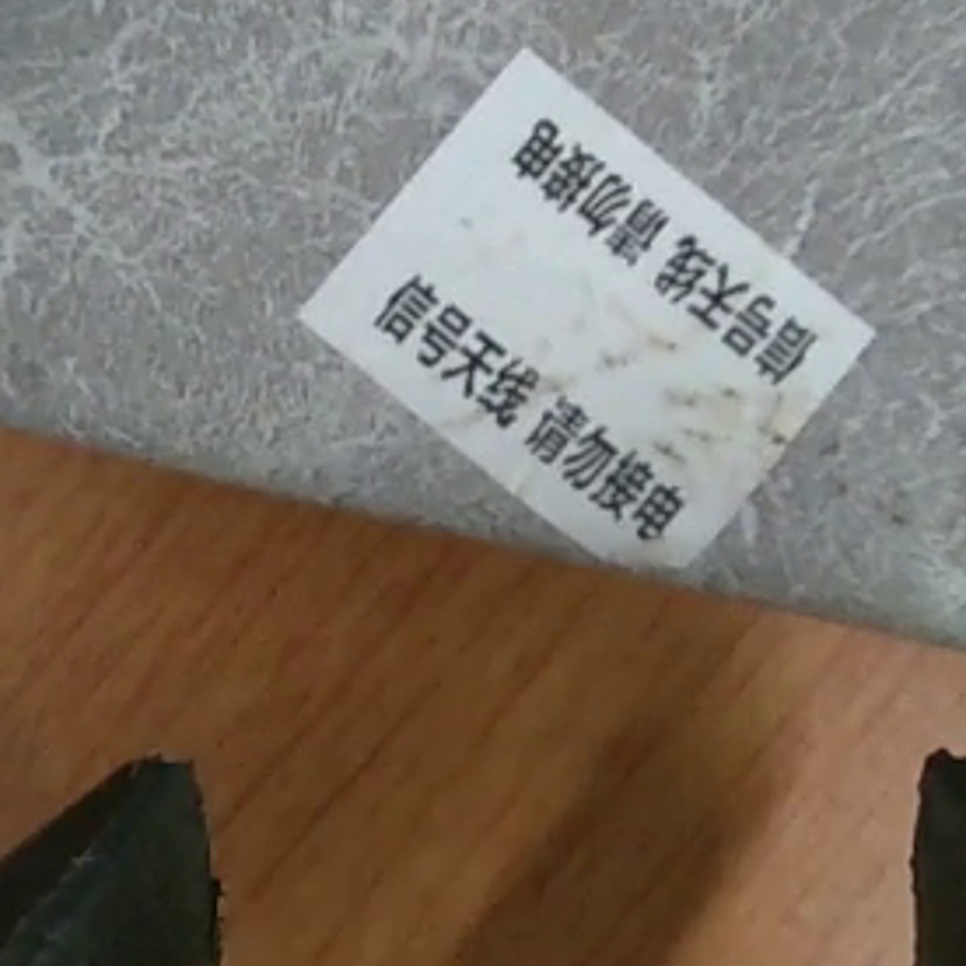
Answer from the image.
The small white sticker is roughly 1.0 inches across.
